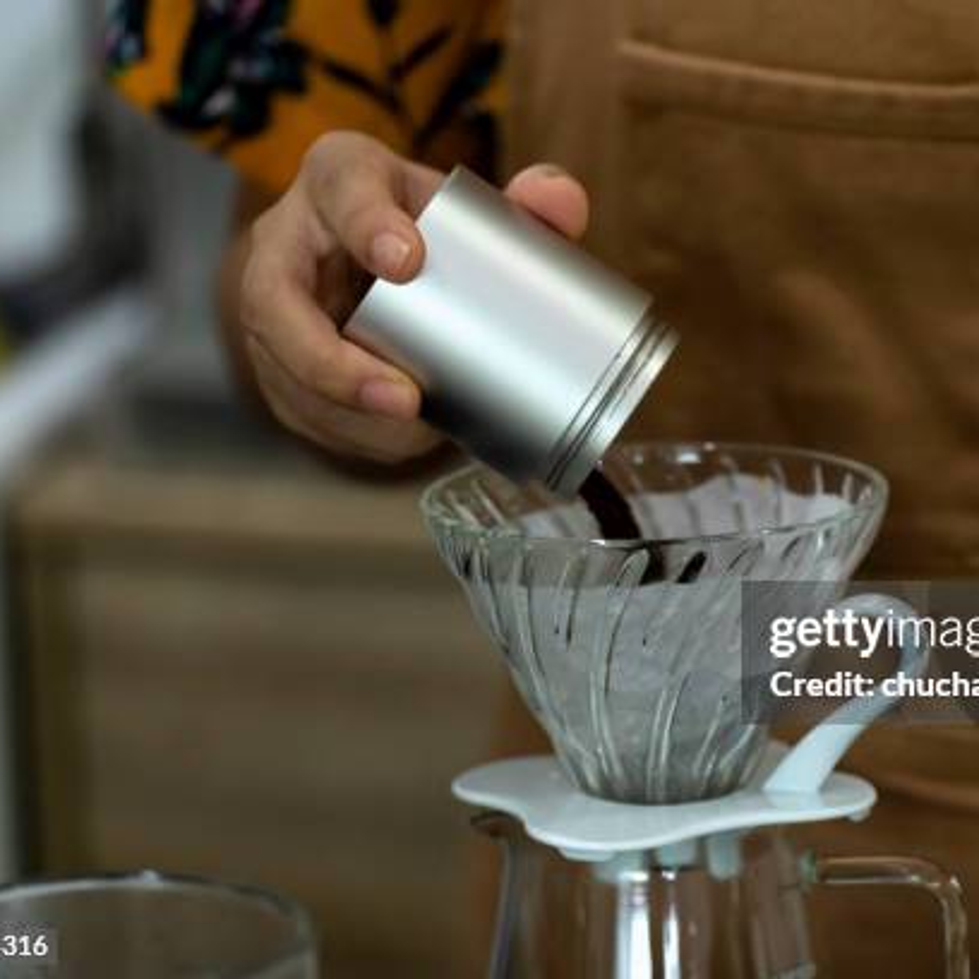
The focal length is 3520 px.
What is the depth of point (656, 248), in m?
1.085
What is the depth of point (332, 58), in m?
1.120
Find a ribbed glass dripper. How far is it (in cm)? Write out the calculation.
Position in the image: (653, 598)
Opposite edges: (509, 665), (884, 488)
Span in pixels = sqrt((884 - 509)**2 + (665 - 488)**2) = 415 px
Real span ~ 10.1 cm
Distance from the camera = focal length * real span / span in pixels = 3520 * 10.1 / 415 = 85.7 cm
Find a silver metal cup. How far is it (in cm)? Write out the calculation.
Position in the image: (514, 337)
Opposite edges: (418, 219), (613, 440)
Span in pixels = sqrt((613 - 418)**2 + (440 - 219)**2) = 295 px
Real span ~ 7.1 cm
Distance from the camera = focal length * real span / span in pixels = 3520 * 7.1 / 295 = 84.7 cm
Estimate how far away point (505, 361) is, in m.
0.843
